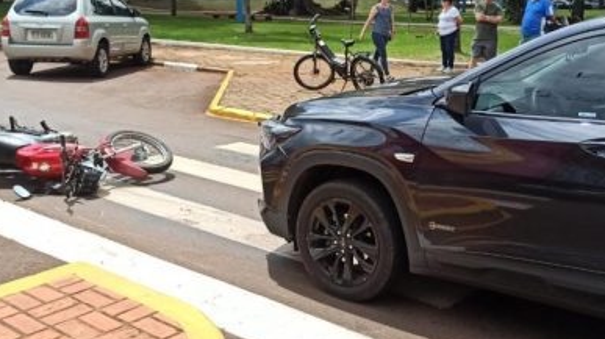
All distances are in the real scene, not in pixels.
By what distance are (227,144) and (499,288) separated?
5659mm

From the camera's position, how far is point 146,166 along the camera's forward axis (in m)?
7.32

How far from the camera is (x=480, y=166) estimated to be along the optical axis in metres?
3.90

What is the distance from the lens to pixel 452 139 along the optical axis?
4.02 m

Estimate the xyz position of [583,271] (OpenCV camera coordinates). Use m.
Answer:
(1.28, 0.46, 3.64)

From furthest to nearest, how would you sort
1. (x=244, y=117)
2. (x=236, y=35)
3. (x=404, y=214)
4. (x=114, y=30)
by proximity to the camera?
(x=236, y=35) → (x=114, y=30) → (x=244, y=117) → (x=404, y=214)

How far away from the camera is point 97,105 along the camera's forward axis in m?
11.9

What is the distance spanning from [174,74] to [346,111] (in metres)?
11.9

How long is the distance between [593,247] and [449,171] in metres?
0.78

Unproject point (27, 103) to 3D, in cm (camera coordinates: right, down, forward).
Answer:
(-417, -100, 1191)

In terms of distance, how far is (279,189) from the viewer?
190 inches

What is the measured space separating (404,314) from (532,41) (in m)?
1.64

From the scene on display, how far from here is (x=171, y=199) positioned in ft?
22.2

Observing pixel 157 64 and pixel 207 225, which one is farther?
pixel 157 64

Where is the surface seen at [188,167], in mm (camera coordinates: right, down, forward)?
(-1152, -18, 7971)

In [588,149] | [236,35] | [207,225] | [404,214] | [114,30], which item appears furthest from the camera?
[236,35]

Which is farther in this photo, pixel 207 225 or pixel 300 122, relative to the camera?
pixel 207 225

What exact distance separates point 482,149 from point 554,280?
0.71m

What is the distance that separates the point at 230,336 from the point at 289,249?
4.71ft

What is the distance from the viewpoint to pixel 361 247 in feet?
14.7

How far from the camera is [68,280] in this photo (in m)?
4.52

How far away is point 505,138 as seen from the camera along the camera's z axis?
3.84m

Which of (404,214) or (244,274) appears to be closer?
(404,214)
